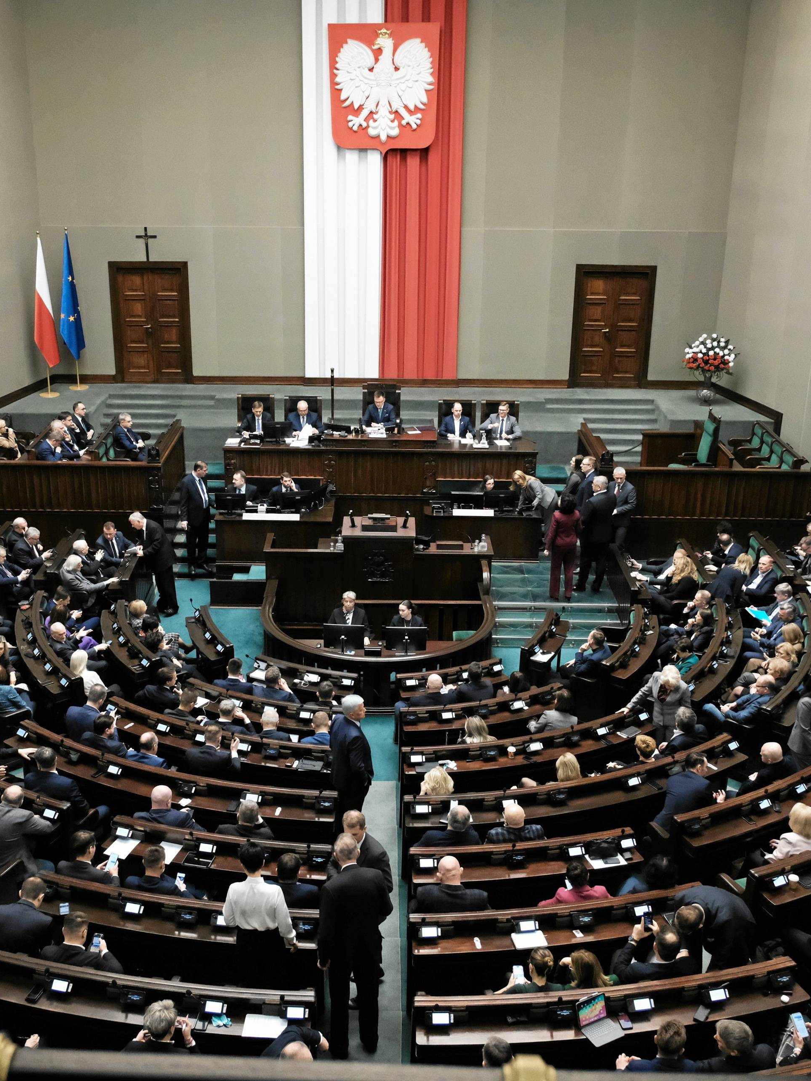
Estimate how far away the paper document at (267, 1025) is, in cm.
517.6
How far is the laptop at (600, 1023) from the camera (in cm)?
511.7
